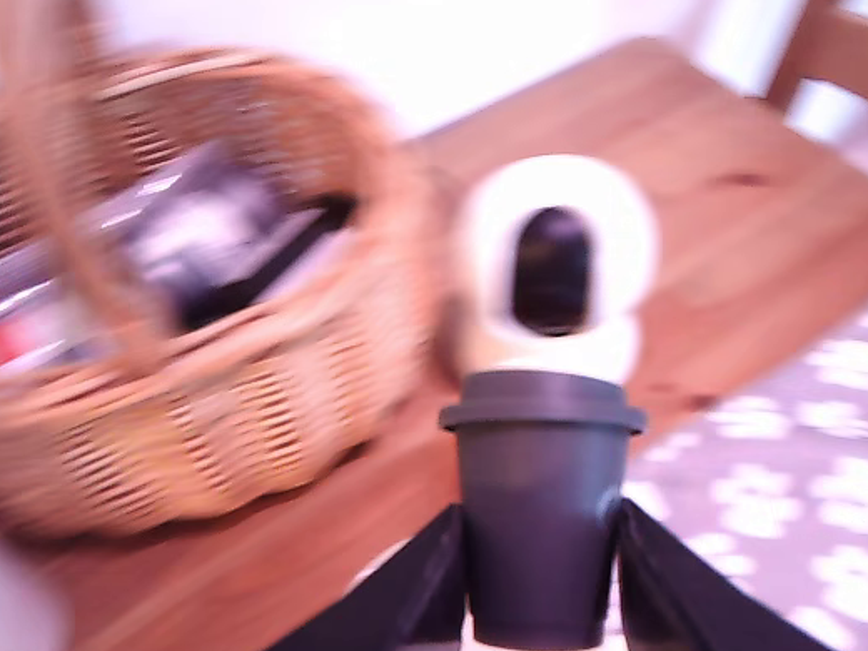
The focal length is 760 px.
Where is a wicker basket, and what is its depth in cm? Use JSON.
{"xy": [199, 423], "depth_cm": 26.4}
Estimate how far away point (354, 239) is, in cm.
27.9
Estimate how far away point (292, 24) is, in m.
0.423
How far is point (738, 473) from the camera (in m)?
0.345
